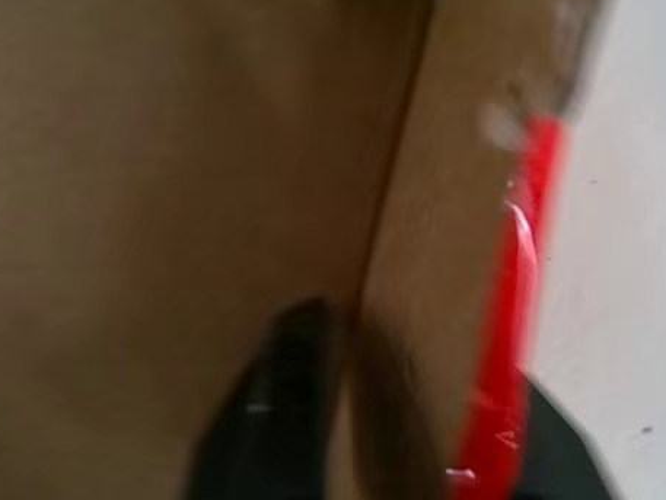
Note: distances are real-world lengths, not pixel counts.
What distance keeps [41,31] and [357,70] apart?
6.2cm

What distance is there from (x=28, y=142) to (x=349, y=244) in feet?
0.21

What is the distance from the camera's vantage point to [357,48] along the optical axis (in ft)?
0.40

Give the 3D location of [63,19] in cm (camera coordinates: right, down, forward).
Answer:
(-5.2, -4.4, 11.1)

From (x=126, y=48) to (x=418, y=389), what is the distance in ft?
0.29

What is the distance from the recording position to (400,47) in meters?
0.12

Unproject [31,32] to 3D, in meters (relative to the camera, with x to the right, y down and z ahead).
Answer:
(-0.057, -0.041, 0.110)

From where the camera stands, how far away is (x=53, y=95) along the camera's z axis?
111mm

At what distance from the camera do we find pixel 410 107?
0.394 feet

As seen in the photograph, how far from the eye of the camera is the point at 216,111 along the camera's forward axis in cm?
11.6

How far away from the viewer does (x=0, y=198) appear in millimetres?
109

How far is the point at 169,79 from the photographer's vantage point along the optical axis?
4.51 inches

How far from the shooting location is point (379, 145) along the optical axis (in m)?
0.12

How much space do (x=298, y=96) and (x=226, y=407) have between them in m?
0.07

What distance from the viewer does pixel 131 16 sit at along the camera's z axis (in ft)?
0.37

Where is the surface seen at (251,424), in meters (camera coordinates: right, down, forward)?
(-0.009, 0.020, 0.064)

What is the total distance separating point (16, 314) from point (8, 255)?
0.01 meters
